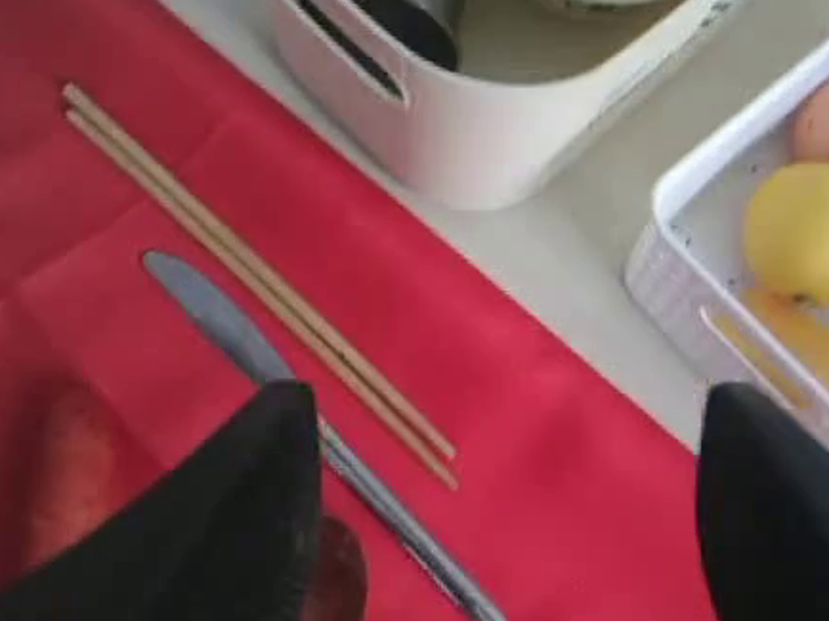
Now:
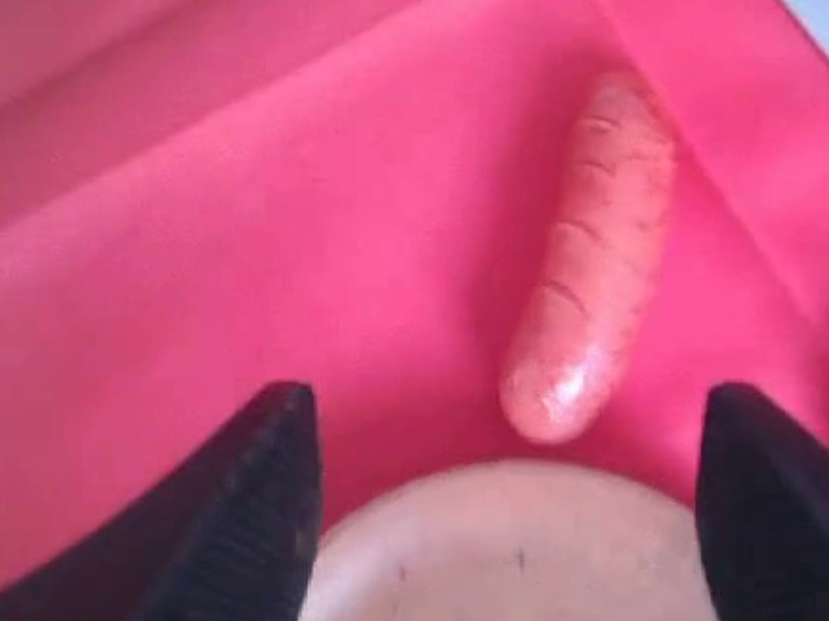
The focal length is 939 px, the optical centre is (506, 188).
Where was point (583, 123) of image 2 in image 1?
[45, 437]
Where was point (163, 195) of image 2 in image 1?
out of view
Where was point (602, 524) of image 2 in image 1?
out of view
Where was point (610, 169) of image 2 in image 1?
[61, 469]
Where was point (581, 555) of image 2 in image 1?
out of view
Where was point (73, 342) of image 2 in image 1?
out of view
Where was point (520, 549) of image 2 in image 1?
out of view
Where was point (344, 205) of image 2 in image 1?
out of view
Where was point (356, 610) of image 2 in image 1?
out of view
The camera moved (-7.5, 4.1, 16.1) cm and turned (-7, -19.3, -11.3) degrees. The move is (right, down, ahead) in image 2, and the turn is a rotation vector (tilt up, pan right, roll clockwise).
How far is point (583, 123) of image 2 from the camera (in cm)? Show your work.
Match in image 1: (45, 437)
Lens distortion: small
Corrected for the turn = (45, 437) rotated by (7, 19.3, 11.3) degrees = (373, 244)
Shift in x = 373 − 583 = -210 px
Pixels from centre = 373 − 506 = -133 px
Depth = (focal length × move right − pixels from centre × move ahead) / shift = (939 × (-7.5) − (-133) × 16.1) / (-210) = (-7042.5 − (-2141.3)) / (-210) = -4901.2 / (-210) = 23.3 cm
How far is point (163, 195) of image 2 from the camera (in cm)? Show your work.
Match in image 1: out of view, so can't triangulate
Depth by eye ≈ 26.9 cm
